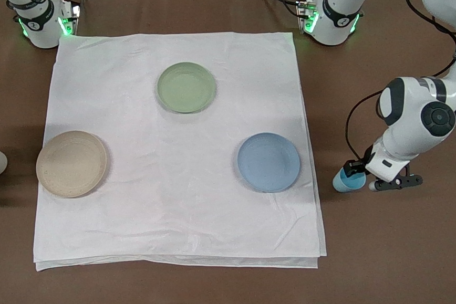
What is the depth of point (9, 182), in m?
1.113
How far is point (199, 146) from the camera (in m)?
1.144
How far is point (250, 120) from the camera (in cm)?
117.3
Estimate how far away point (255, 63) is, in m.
1.250
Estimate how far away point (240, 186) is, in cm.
108.4
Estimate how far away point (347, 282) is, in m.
0.988
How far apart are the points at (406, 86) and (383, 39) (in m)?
0.666
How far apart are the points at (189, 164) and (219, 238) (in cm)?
25.0
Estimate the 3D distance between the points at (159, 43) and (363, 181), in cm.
83.1
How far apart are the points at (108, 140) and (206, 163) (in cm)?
33.3
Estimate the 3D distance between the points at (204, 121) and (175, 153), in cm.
15.2
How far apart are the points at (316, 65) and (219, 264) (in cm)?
77.4
